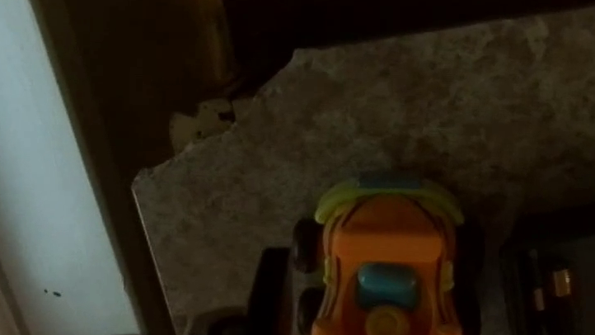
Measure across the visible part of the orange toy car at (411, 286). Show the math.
Actual size ≈ 7.7 cm
Edge pixels: (322, 284), (474, 289)
Size in the image = √((474 − 322)² + (289 − 284)²) = 152 px
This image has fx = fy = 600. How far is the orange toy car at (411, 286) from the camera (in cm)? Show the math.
Depth = focal length × actual size / size in the image = 600 × 7.7 / 152 = 30.4 cm
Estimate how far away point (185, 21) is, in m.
0.691
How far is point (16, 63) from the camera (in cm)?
36.4
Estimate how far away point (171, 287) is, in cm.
35.6
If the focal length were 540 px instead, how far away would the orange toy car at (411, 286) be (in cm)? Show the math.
Depth = focal length × actual size / size in the image = 540 × 7.7 / 152 = 27.4 cm
